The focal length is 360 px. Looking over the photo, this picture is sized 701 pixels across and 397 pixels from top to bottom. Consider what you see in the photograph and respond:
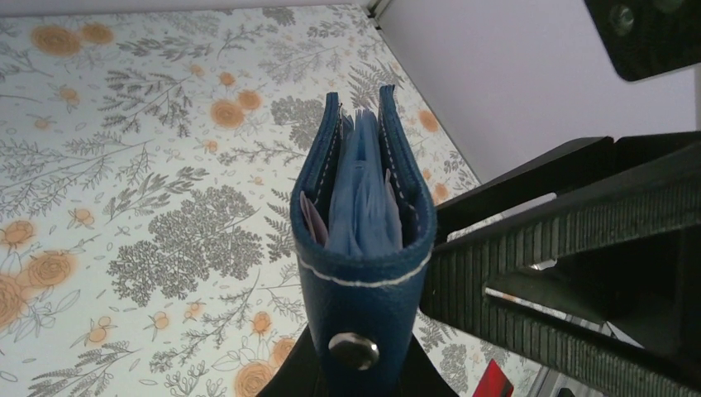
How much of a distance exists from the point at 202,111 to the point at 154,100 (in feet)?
0.171

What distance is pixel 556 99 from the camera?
1.960 feet

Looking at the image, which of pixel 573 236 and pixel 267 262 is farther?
pixel 267 262

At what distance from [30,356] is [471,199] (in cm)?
34.2

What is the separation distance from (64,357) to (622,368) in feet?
1.182

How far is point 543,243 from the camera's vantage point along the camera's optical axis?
3.05 inches

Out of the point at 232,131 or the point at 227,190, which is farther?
the point at 232,131

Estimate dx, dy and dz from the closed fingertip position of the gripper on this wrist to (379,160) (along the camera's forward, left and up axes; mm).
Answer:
(-25, -3, 42)

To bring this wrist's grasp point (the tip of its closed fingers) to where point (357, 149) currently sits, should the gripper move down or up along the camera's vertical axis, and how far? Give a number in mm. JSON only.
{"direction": "up", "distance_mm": 44}

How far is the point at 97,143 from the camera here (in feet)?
1.155

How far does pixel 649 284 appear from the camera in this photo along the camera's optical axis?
111mm

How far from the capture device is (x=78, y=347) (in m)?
0.285

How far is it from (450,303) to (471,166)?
651mm

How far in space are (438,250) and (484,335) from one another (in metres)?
0.022

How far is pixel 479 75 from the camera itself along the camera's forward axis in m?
0.665

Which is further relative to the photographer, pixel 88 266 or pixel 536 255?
pixel 88 266

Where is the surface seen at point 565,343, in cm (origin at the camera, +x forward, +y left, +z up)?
(7.9, -4.7, -3.2)

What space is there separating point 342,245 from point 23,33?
480 mm

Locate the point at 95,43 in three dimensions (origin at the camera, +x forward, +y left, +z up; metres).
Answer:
(0.391, 0.283, 0.170)

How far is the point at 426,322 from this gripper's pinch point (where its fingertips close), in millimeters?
412

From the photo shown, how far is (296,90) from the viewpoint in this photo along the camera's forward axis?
518 mm

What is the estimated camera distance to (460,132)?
718mm

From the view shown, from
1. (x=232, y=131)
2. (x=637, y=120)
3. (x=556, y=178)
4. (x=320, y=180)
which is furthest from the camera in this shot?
(x=637, y=120)

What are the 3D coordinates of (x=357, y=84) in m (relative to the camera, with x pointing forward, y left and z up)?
(0.593, -0.009, 0.187)

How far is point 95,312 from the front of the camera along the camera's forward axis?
299 millimetres

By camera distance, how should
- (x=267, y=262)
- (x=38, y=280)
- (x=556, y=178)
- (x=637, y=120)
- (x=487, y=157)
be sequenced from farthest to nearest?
(x=487, y=157)
(x=637, y=120)
(x=267, y=262)
(x=38, y=280)
(x=556, y=178)

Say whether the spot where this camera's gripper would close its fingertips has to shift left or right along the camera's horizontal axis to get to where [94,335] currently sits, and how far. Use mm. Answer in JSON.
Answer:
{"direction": "left", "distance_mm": 215}
